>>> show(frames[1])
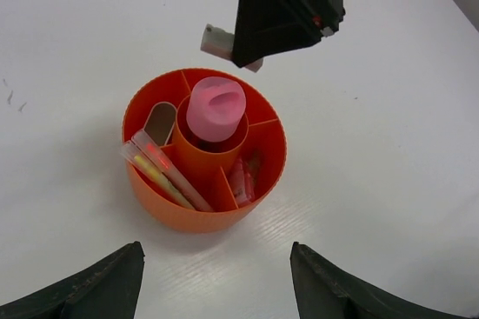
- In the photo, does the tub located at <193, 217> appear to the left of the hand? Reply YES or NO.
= YES
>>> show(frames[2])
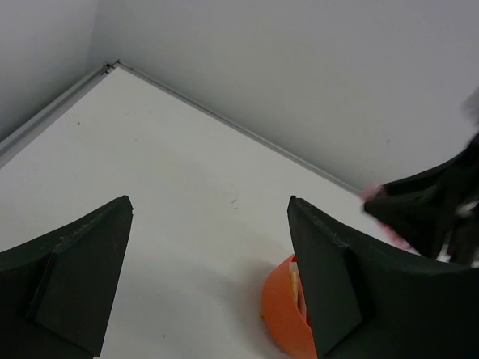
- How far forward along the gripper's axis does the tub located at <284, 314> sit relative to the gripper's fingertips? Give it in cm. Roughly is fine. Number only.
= 4
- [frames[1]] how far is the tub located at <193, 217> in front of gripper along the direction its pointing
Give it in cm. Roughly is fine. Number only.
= 11
